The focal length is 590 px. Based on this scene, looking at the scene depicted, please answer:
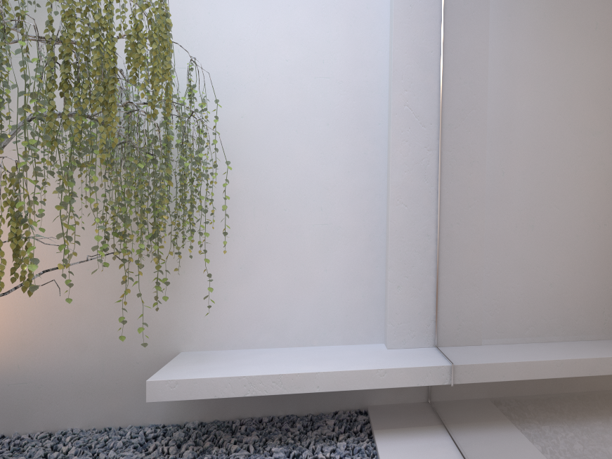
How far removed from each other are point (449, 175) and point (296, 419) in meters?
1.69

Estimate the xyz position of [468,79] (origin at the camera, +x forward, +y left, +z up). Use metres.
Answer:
(2.77, -0.74, 0.72)

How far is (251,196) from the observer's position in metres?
3.71

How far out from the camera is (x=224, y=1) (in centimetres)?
372

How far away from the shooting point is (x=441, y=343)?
130 inches

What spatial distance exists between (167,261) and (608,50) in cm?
290

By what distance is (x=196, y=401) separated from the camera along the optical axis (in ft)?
12.2

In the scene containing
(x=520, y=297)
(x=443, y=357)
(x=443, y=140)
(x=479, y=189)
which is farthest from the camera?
(x=443, y=140)

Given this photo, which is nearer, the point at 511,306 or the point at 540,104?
the point at 540,104

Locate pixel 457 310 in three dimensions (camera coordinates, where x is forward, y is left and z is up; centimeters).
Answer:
(289, -75, -40)

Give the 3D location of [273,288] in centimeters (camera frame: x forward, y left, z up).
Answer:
(370, 18, -35)

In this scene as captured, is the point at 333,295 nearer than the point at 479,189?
No

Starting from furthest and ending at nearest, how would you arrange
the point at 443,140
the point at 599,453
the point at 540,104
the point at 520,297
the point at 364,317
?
1. the point at 364,317
2. the point at 443,140
3. the point at 520,297
4. the point at 540,104
5. the point at 599,453

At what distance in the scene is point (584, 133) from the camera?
1412mm

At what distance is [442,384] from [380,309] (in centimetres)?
80

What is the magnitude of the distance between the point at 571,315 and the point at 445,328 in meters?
1.75

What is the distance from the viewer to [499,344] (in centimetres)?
214

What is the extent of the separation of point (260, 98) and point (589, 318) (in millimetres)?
2736

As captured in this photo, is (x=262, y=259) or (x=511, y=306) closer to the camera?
(x=511, y=306)

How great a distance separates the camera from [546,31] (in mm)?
1721

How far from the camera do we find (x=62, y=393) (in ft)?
12.3

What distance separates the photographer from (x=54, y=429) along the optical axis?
12.3 feet

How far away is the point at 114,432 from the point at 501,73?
2804 millimetres
